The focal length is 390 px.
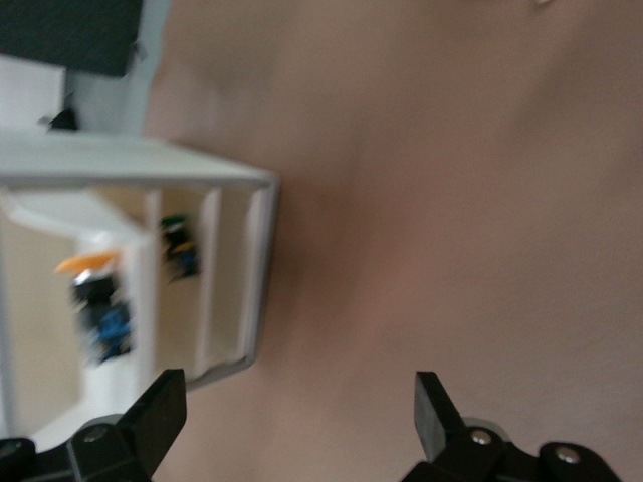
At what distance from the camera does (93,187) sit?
0.345 meters

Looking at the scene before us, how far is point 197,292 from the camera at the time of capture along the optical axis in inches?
19.05

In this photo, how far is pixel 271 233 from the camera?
1.672ft

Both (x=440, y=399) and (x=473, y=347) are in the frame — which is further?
(x=473, y=347)

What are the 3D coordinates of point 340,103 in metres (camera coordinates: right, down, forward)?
(0.016, -0.151, 0.414)

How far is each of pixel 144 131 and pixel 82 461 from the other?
808 millimetres

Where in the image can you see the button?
[100,310]

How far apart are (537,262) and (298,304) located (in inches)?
11.18

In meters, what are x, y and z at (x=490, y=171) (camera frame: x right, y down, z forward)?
(0.133, -0.059, 0.310)

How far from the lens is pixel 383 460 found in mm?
415

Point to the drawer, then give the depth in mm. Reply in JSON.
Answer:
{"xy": [255, 270], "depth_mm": 513}

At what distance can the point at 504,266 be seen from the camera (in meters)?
0.309

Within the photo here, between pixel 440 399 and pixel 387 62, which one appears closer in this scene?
pixel 440 399

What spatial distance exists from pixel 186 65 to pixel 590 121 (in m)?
0.598

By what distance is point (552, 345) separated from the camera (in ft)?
0.949

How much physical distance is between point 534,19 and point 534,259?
0.175 metres

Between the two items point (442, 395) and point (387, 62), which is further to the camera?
point (387, 62)

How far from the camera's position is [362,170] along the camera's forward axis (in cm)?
40.1

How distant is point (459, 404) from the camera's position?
34.6cm
